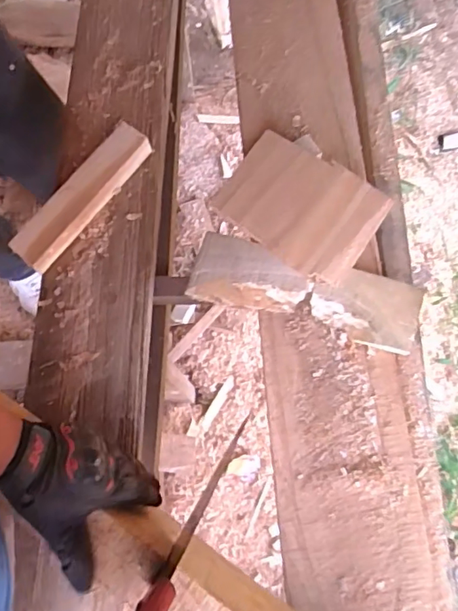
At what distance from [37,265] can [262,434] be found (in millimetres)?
868

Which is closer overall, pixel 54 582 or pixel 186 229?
pixel 54 582

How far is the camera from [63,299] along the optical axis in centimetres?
70.0

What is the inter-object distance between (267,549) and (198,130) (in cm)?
113.8

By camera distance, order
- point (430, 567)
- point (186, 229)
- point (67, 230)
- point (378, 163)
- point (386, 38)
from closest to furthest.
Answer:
point (430, 567) → point (67, 230) → point (378, 163) → point (186, 229) → point (386, 38)

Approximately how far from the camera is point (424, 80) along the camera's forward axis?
6.293 ft

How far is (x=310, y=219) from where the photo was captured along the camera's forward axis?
677 millimetres

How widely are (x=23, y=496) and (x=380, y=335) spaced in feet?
1.45

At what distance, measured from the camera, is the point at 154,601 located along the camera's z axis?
40.8cm

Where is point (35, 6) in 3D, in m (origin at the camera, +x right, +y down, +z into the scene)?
(-0.571, -0.880, 1.489)

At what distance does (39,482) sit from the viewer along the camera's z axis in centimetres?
47.3

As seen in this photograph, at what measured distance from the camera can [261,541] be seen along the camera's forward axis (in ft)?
4.54

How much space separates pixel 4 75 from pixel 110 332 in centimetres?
43.7

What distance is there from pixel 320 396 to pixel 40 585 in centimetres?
39.8

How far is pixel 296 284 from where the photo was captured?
0.67 metres

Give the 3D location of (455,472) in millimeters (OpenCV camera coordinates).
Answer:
(743, 545, 1754)

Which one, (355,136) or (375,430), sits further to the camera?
(355,136)

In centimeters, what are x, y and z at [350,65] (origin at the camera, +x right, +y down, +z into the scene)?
(18.6, -36.9, 79.3)

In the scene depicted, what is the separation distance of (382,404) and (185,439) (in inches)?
26.04

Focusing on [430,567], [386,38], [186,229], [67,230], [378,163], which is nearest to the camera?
[430,567]

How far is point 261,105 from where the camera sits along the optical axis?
757mm

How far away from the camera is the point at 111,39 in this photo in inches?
31.28

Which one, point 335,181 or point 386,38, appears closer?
point 335,181
